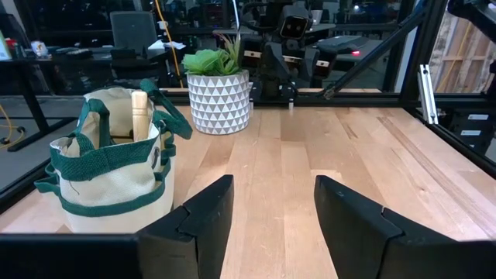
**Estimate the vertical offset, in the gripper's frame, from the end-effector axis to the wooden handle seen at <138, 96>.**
1.4 centimetres up

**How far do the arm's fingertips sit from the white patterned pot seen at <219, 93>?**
41.8 centimetres

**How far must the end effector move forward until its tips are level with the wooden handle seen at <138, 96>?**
14.7 centimetres

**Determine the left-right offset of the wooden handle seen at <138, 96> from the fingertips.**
12.0 centimetres left

